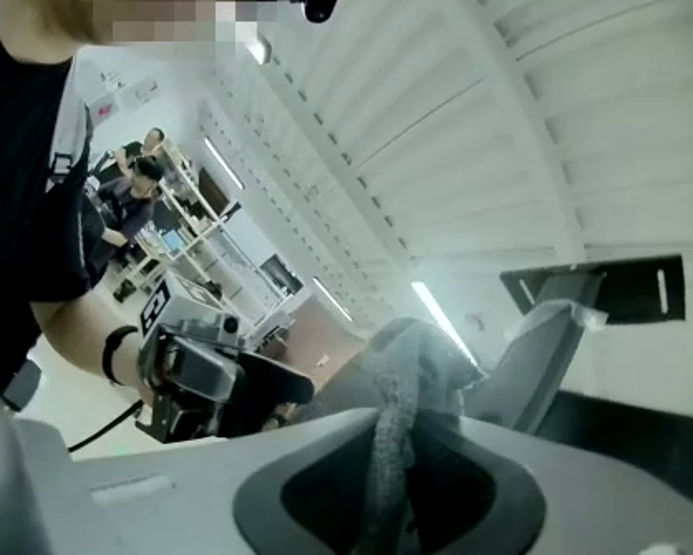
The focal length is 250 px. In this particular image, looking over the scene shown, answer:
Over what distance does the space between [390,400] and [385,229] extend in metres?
2.571

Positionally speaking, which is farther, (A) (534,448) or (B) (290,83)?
(B) (290,83)

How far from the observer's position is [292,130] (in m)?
2.742

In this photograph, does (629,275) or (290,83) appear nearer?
(629,275)

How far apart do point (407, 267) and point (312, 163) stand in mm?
1701

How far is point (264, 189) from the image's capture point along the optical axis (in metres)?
5.023

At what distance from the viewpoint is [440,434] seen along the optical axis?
74 mm

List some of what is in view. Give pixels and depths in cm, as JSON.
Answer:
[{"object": "cloth", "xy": [402, 358], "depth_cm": 9.4}]

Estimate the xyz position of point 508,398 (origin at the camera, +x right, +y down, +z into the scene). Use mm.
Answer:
(138, 108, 176)

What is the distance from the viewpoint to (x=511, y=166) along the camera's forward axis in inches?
45.46

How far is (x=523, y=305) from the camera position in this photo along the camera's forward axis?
35.2cm

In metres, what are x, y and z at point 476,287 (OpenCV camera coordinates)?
(1.210, 0.092, 2.123)

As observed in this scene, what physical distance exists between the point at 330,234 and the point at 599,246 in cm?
348.8

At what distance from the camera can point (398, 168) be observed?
1917 millimetres

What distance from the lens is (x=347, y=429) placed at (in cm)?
8.4

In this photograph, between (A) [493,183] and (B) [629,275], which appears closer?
(B) [629,275]

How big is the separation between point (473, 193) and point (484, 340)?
59.02 inches

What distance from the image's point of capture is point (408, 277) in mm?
2701
